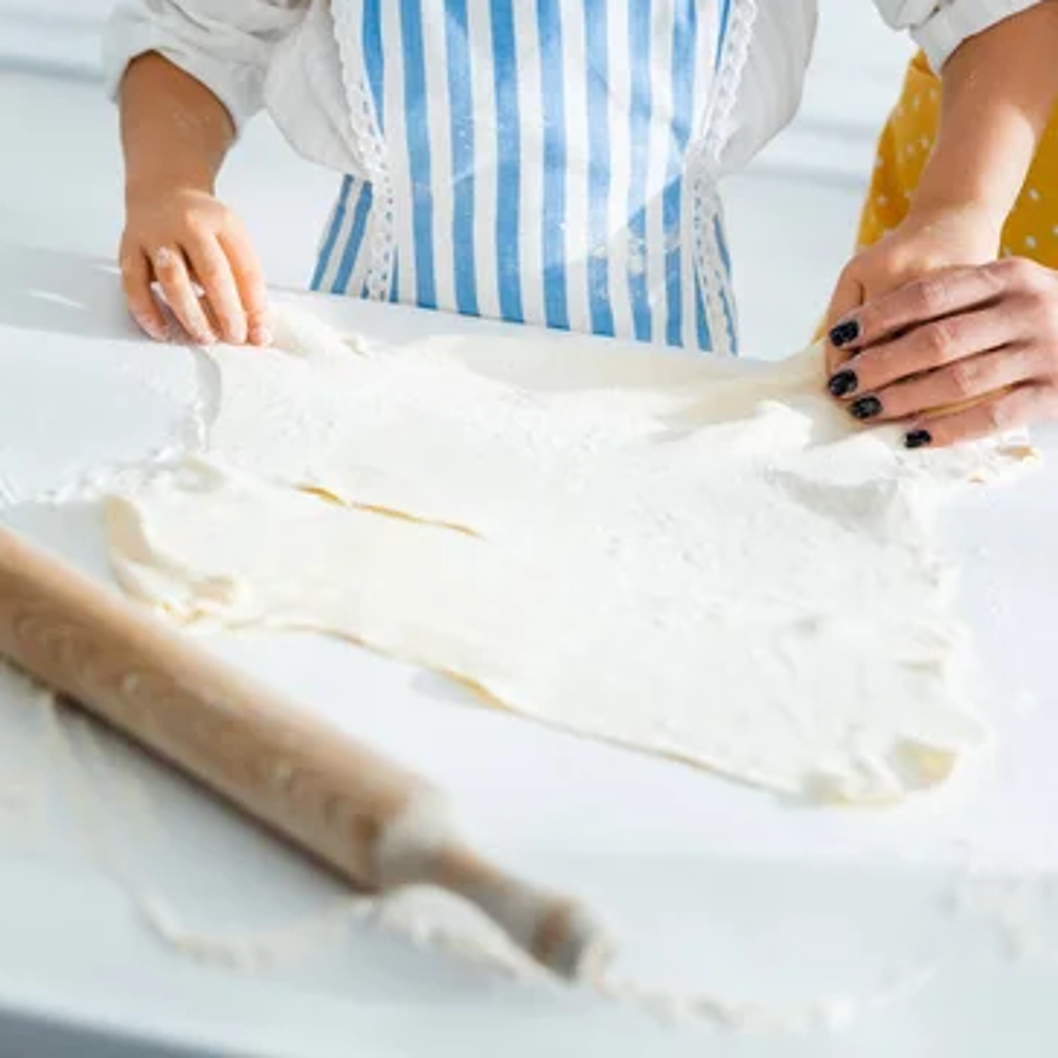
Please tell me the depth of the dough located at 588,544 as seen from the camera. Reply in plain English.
1.40 m, roughly.
